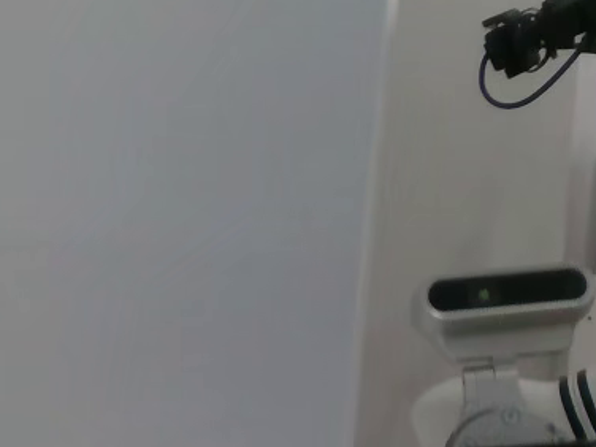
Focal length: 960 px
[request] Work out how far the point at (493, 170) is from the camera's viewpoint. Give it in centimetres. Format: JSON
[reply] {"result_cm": 168.0}
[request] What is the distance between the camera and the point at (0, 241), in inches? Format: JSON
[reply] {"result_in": 33.4}
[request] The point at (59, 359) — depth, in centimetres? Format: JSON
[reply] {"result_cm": 83.5}
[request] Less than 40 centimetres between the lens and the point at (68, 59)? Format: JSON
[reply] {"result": false}
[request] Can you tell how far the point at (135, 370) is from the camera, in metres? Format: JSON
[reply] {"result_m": 0.830}
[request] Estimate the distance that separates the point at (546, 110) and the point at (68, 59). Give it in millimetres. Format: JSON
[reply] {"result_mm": 1053}
